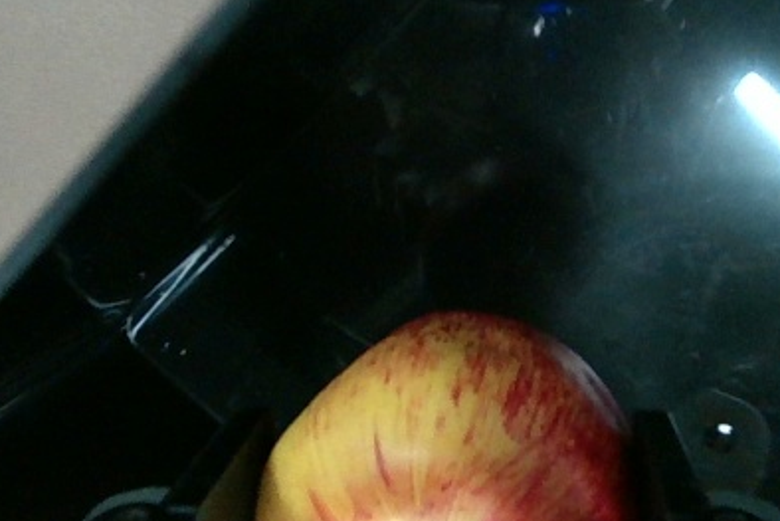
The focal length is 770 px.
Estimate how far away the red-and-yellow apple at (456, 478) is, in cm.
13.4
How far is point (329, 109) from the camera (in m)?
0.210
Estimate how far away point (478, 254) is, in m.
0.217
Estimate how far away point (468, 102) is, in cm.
20.7
